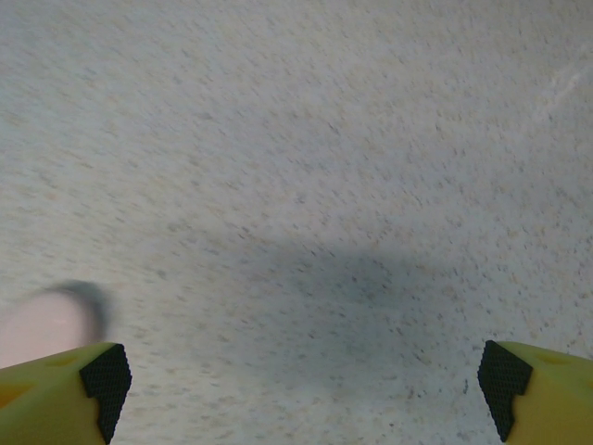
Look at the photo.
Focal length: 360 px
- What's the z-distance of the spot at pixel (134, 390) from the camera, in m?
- approximately 0.193 m
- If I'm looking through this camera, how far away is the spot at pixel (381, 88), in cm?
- approximately 30.8 cm
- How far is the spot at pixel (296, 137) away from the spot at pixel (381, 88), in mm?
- approximately 92 mm
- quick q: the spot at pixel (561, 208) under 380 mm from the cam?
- yes
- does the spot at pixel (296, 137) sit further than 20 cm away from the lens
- yes
